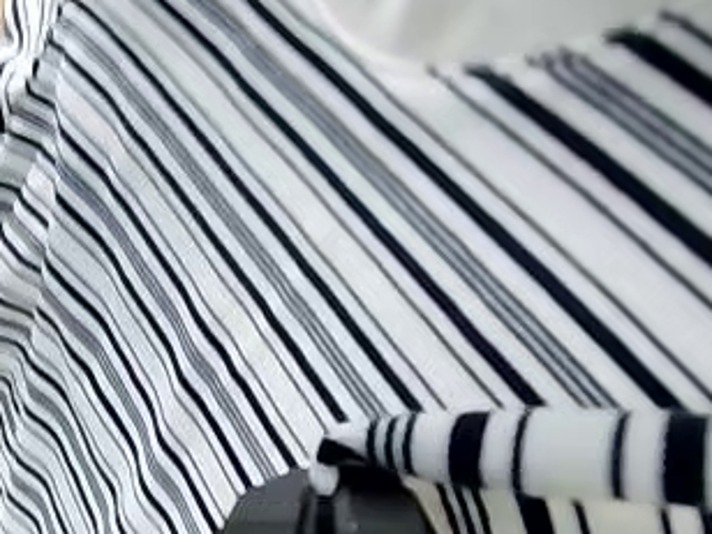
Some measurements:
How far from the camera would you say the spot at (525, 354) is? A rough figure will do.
about 12 cm
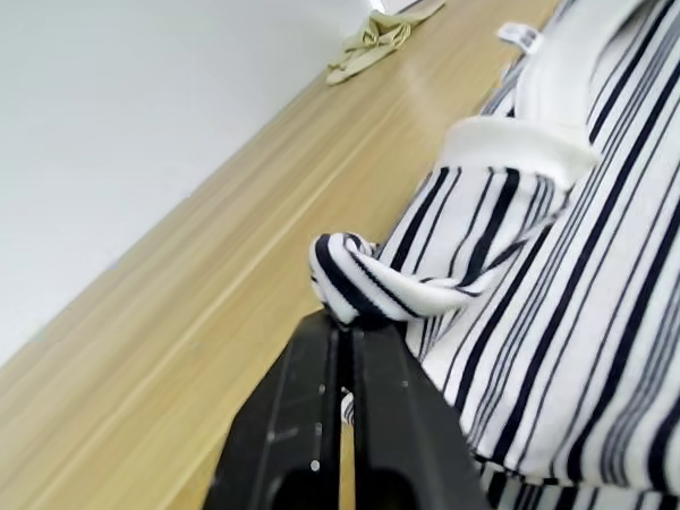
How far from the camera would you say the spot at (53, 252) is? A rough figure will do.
about 54 cm
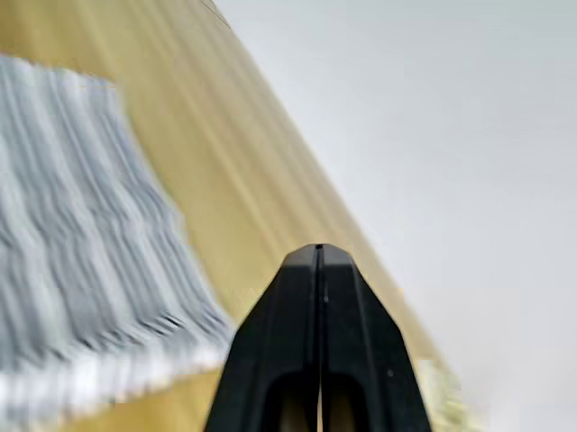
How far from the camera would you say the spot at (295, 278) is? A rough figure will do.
about 7 cm
